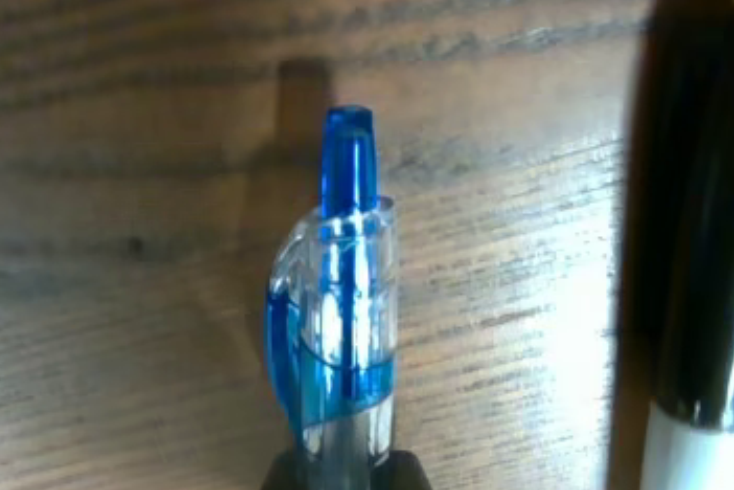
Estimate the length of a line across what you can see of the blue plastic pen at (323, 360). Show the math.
Physical size ≈ 1.6 cm
Edges: (268, 360), (394, 360)
Size in pixels = 394 - 268 = 126 px
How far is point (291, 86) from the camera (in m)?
0.076
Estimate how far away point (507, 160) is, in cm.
8.1
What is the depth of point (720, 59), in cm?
7.4
